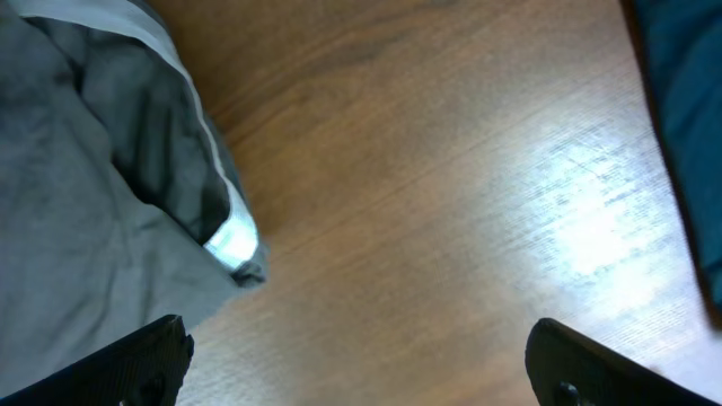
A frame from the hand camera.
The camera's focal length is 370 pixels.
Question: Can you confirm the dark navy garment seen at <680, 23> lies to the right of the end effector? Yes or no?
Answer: Yes.

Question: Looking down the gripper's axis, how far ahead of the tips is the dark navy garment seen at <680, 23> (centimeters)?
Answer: ~14.5 cm.

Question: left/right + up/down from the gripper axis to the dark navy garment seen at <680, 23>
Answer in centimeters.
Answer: Right by 17.1 cm, then up by 7.7 cm.

